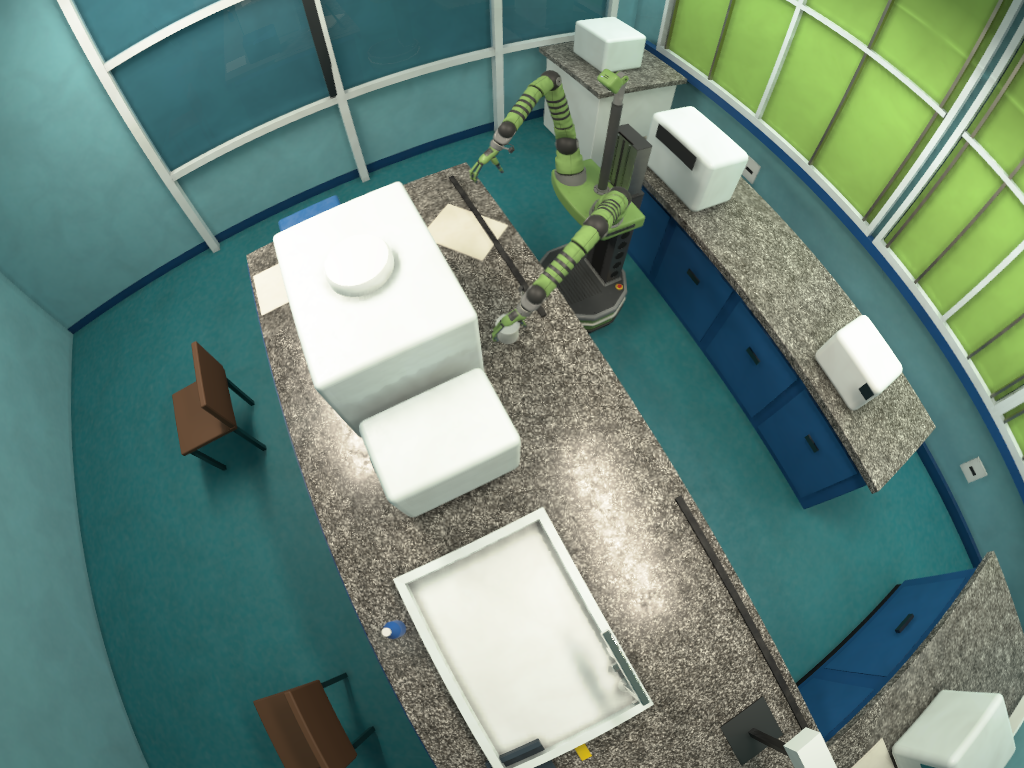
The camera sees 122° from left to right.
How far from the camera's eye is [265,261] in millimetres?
2382

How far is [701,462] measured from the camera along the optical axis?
9.302ft

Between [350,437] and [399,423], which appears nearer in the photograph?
[399,423]

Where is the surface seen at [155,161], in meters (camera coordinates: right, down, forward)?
(-2.640, -1.648, 2.590)

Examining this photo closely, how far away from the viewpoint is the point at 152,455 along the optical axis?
2.84 m

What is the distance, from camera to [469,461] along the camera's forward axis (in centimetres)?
157.0

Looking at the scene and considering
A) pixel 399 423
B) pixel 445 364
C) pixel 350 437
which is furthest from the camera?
pixel 350 437

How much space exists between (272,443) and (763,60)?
4431 mm

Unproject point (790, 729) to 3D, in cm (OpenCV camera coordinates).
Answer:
(117.1, 145.3, 140.4)

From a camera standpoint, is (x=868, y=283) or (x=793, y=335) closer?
(x=793, y=335)

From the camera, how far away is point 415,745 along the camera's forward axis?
7.026 feet

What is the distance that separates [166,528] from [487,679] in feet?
8.34

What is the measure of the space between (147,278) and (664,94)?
4838 millimetres

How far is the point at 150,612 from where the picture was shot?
7.768 ft

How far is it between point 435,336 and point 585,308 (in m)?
1.63

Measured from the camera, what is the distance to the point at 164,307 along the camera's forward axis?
11.088ft

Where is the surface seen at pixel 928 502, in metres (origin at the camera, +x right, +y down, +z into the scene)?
(3.217, 0.915, 2.636)

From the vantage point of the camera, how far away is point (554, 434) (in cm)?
197.1

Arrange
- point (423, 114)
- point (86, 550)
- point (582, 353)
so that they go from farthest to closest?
1. point (423, 114)
2. point (86, 550)
3. point (582, 353)

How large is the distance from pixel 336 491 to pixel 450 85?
342.3 cm

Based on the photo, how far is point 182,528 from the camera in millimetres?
2630

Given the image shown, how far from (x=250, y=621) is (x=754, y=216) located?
402.4cm

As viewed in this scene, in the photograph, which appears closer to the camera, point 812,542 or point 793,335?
point 793,335
